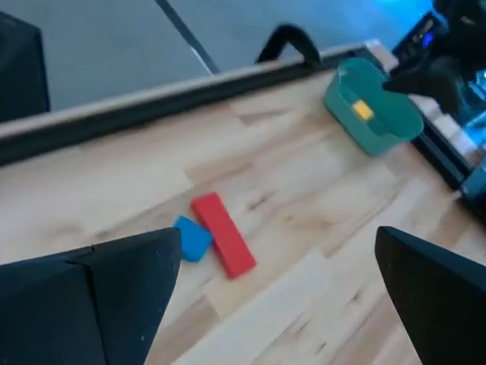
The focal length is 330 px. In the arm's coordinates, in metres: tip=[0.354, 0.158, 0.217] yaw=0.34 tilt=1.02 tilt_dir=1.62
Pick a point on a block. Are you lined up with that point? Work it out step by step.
Block: pixel (233, 251)
Going straight down, the gripper lands at: (153, 344)
Offset right in the picture ≈ 0.064 m
Offset up in the picture ≈ 0.087 m
Picture right, in the arm's axes = (cos(yaw), sin(yaw)) = (cos(0.34), sin(0.34)) = (0.943, 0.333)
Picture up, in the arm's axes = (-sin(yaw), cos(yaw)) = (-0.333, 0.943)
Move = offset right × picture right + offset up × picture up = 0.064 × (0.943, 0.333) + 0.087 × (-0.333, 0.943) = (0.031, 0.103) m
Goal = tip + move = (0.354, 0.158) + (0.031, 0.103) = (0.385, 0.261) m
Length of the move = √(0.031² + 0.103²) = 0.108 m
Lined up (within 0.02 m)? 0.108 ≥ 0.02, so no
